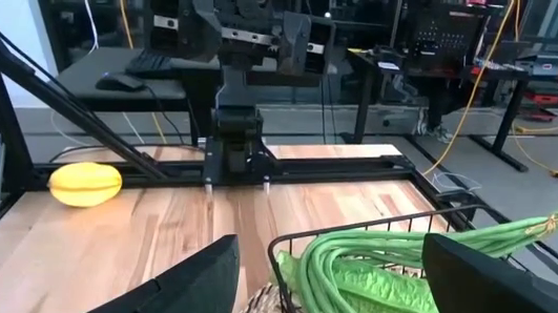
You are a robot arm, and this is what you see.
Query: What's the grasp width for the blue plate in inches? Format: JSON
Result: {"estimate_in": null}
